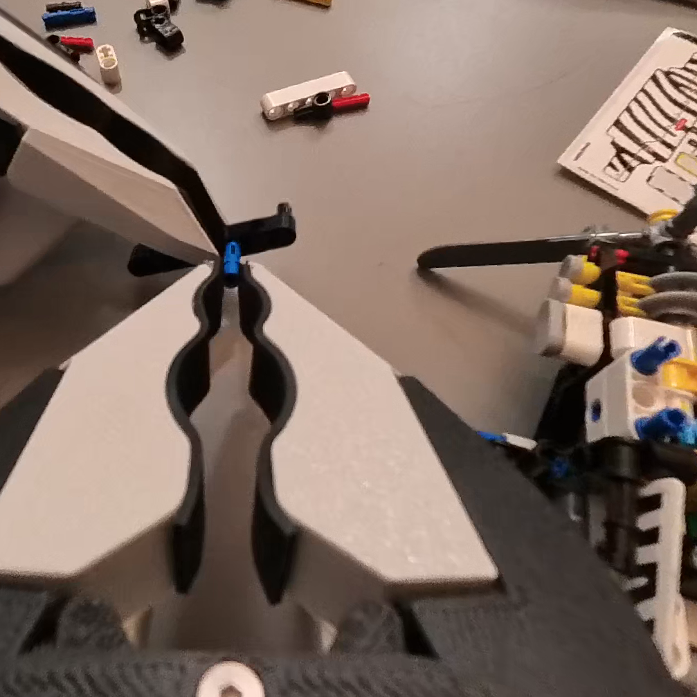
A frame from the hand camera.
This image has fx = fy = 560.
Operator: the depth at pixel (216, 415) in cm? No need to be exact. Return JSON.
Robot: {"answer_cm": 17}
Operator: the depth at pixel (225, 53) in cm? No need to be exact. Return JSON.
Robot: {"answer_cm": 23}
Operator: the depth at pixel (579, 385) in cm? No need to be exact. Return JSON.
Robot: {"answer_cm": 16}
Operator: the depth at pixel (70, 534) in cm? No need to be exact. Return JSON.
Robot: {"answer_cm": 6}
